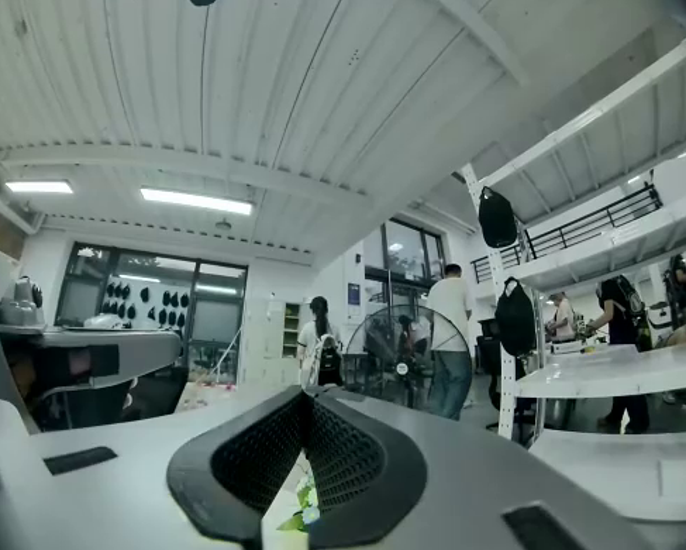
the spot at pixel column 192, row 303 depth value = 3.00m
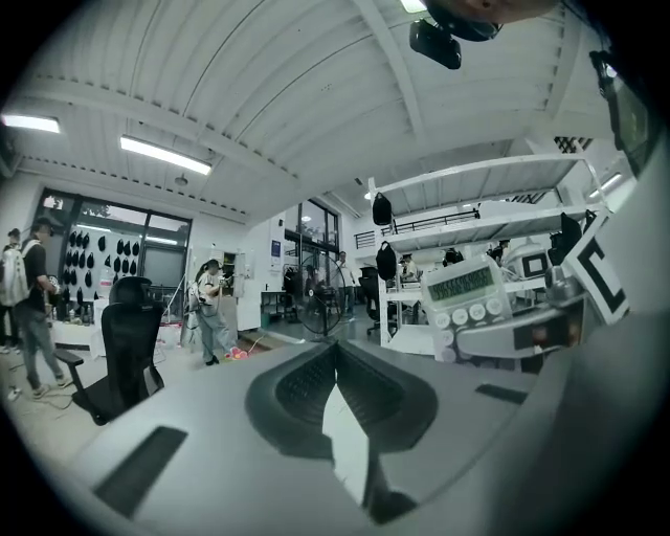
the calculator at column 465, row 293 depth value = 0.15m
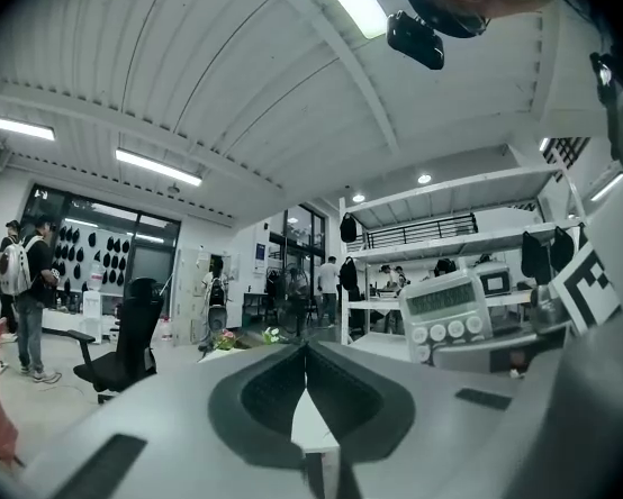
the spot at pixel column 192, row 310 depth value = 2.66m
